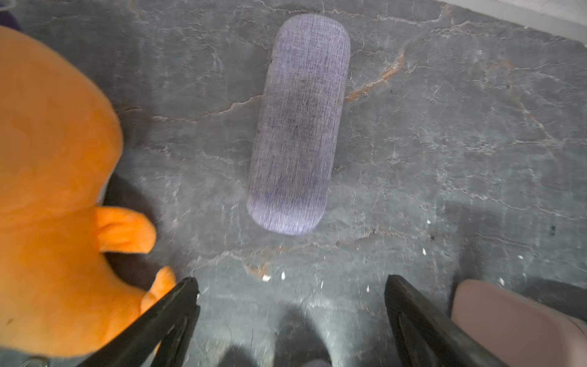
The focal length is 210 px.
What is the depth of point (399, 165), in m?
0.184
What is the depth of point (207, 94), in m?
0.186
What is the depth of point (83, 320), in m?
0.132
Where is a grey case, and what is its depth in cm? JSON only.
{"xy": [292, 159], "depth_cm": 15.1}
